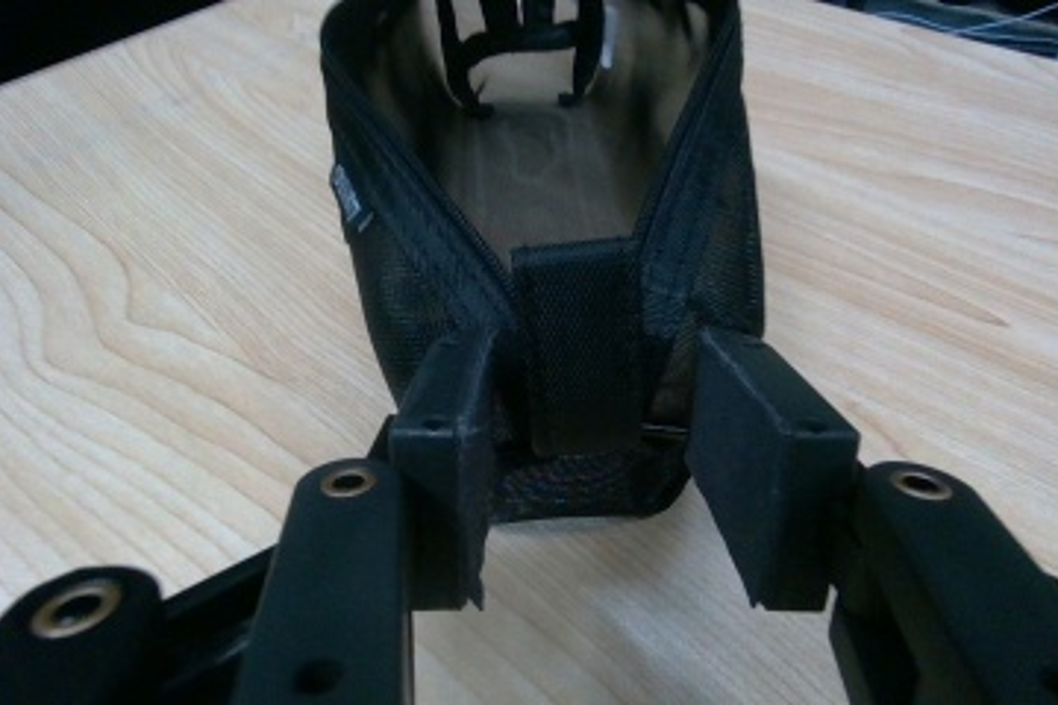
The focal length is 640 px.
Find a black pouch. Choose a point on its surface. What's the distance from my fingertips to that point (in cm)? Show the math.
Where the fingertips would meet: at (581, 389), depth ≈ 11.2 cm
Black pouch: at (542, 171), depth ≈ 24.0 cm
Forward = object depth − fingertip depth = 24.0 − 11.2 = 12.8 cm
Right of the fingertips ≈ -0.5 cm
Down from the fingertips ≈ -7.4 cm
Distance = √(forward² + right² + down²) = √(12.8² + (-0.5)² + (-7.4)²) = 14.8 cm
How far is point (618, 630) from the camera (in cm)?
13.7
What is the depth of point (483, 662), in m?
0.134
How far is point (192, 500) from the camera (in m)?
0.160
